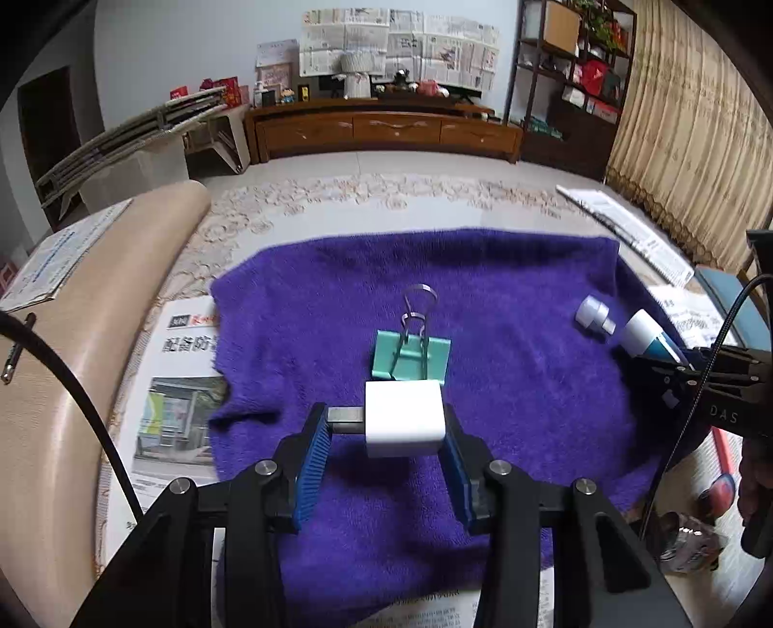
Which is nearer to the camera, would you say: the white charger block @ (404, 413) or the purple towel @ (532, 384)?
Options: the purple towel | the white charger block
the white charger block
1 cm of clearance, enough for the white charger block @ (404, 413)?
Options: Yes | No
No
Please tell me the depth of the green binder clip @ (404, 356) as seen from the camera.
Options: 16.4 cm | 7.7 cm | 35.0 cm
16.4 cm
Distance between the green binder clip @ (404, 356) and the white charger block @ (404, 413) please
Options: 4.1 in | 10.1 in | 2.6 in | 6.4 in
2.6 in
